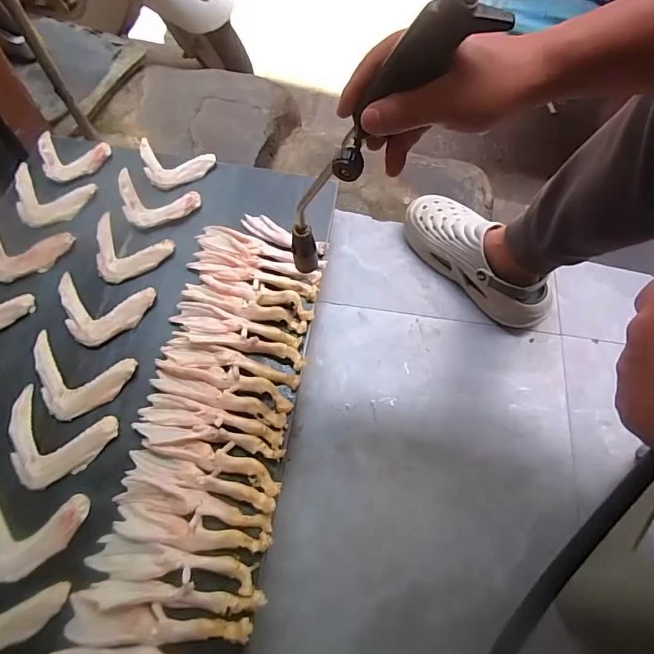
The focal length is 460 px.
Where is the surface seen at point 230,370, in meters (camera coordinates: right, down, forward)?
(-0.121, 0.055, 0.587)

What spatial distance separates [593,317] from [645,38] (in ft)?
1.79

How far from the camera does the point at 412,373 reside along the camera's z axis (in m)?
0.68

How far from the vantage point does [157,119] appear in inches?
38.19

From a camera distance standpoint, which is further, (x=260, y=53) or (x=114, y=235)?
(x=260, y=53)

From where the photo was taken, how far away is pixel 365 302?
716mm

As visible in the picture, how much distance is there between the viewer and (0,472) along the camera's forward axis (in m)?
0.53

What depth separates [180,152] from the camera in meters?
0.95

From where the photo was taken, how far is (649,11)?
255 millimetres

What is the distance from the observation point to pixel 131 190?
72.0 cm

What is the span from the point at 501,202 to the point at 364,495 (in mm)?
808

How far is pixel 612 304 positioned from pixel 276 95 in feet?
2.74

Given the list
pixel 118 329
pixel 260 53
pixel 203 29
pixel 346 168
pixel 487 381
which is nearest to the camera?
pixel 346 168

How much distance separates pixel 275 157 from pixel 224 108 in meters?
0.15

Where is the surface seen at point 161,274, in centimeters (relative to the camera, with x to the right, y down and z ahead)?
(-23.0, -7.4, 65.3)

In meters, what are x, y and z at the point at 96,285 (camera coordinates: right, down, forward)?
(-0.318, -0.058, 0.650)

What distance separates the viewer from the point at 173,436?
1.791ft

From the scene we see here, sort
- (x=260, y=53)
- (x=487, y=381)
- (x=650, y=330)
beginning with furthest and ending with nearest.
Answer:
(x=260, y=53), (x=487, y=381), (x=650, y=330)

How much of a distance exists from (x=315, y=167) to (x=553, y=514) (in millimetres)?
813

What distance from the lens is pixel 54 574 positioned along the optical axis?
1.627 ft

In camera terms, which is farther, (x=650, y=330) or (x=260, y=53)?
(x=260, y=53)

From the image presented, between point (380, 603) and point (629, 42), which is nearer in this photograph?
point (629, 42)

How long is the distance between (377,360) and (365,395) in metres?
0.06
